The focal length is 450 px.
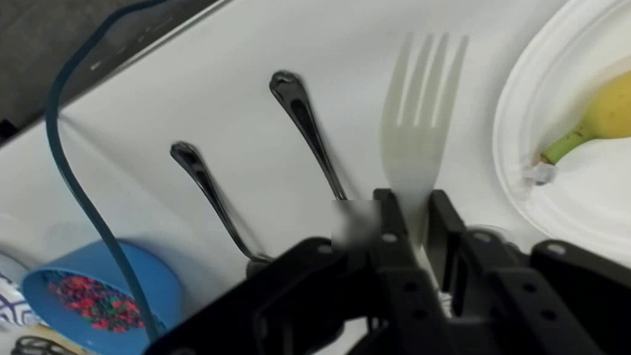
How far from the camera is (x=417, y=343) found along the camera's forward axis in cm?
7.9

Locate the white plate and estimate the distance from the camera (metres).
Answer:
(507, 135), 0.276 metres

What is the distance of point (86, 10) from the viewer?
4.172 ft

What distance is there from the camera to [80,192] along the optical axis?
39.0 cm

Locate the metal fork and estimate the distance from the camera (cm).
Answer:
[309, 124], 32.4 cm

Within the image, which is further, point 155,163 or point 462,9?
point 155,163

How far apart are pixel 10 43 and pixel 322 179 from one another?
1.462 metres

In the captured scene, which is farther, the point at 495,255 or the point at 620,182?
the point at 620,182

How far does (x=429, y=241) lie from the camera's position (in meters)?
0.161

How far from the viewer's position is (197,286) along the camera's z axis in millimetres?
520

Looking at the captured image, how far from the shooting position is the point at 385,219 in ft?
0.471

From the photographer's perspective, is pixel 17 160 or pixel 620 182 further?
pixel 17 160

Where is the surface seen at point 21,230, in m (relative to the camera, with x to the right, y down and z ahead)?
(-0.344, 0.063, 0.534)

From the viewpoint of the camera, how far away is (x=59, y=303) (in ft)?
1.702

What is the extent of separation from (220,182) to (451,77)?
0.701 feet

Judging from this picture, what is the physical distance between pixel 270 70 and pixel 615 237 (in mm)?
264

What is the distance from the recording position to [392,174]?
171mm

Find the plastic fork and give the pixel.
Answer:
[419,123]

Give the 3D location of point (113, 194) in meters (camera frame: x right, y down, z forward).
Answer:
(-0.196, 0.016, 0.440)

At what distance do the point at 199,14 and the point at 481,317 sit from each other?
0.873 feet
